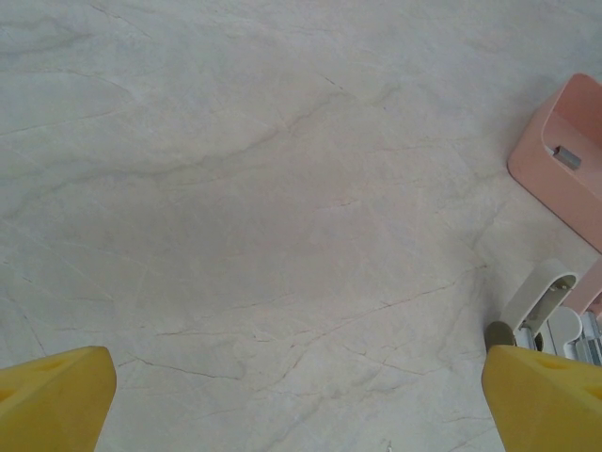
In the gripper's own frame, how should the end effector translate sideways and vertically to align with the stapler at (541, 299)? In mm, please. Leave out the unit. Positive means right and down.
(164, 79)

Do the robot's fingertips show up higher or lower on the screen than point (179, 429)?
higher

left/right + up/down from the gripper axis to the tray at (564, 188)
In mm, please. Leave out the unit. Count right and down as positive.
(228, 34)

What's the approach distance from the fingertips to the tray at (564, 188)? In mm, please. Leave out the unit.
224

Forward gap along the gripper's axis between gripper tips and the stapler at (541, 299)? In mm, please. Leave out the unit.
131

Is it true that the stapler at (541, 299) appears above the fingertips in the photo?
yes

